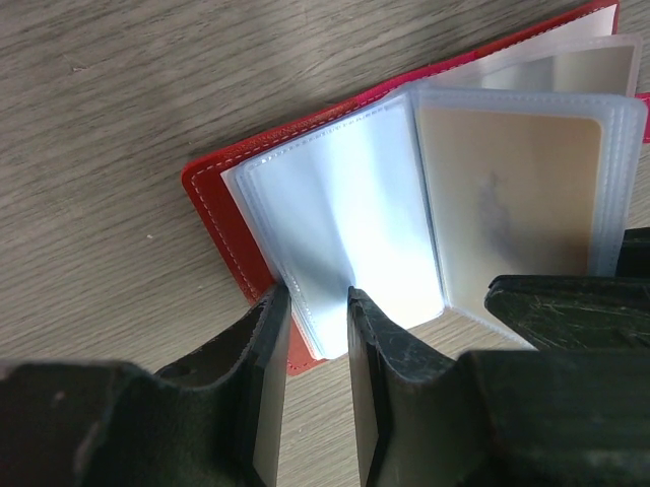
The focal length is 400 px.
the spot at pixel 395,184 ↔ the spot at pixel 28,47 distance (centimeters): 10.8
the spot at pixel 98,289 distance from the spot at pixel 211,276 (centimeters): 3.7
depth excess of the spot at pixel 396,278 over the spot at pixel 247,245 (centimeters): 2.4
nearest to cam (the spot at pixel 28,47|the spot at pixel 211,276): spot at pixel 28,47
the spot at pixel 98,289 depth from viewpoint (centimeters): 13.1
